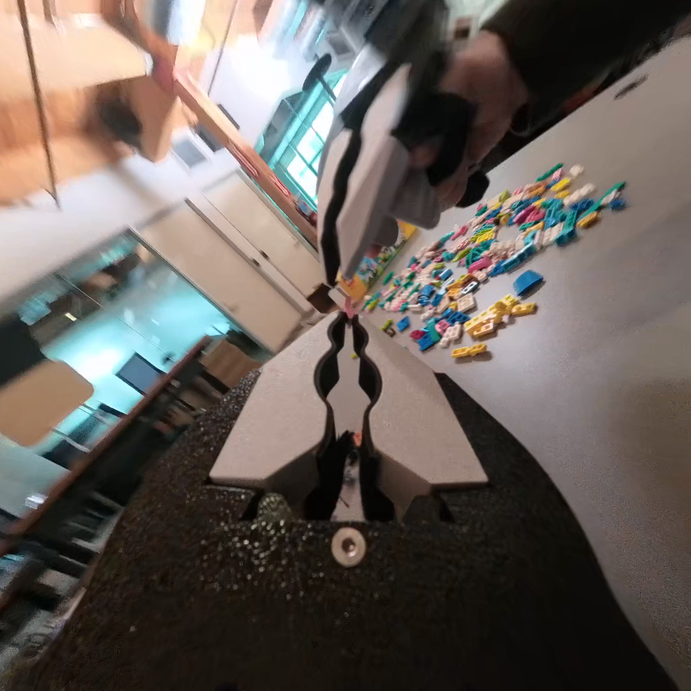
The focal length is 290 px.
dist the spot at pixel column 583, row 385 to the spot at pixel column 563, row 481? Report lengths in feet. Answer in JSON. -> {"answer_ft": 0.2}
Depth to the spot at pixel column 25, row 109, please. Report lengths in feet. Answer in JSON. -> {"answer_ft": 9.0}
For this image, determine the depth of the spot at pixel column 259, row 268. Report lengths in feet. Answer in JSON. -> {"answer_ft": 15.1}
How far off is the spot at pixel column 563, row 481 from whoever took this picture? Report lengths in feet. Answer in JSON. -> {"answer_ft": 0.5}
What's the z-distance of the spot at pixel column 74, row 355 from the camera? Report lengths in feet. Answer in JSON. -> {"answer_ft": 10.0}
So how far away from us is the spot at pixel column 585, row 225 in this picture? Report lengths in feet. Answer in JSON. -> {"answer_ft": 0.8}
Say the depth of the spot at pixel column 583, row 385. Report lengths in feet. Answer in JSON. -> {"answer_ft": 0.5}
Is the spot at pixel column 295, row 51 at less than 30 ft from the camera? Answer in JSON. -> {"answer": true}
